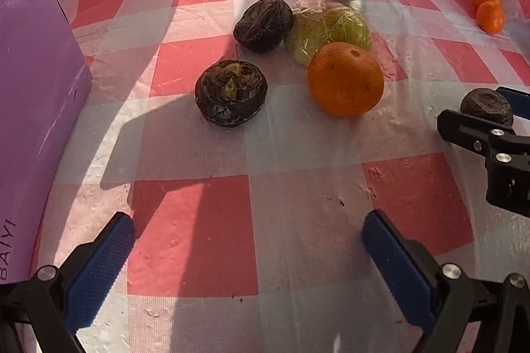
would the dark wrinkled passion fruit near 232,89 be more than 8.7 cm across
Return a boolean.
false
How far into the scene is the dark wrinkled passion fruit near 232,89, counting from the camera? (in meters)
0.131 m
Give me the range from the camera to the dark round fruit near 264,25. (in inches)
6.2 in
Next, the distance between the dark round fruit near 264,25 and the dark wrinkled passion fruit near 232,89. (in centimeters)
5.5 cm
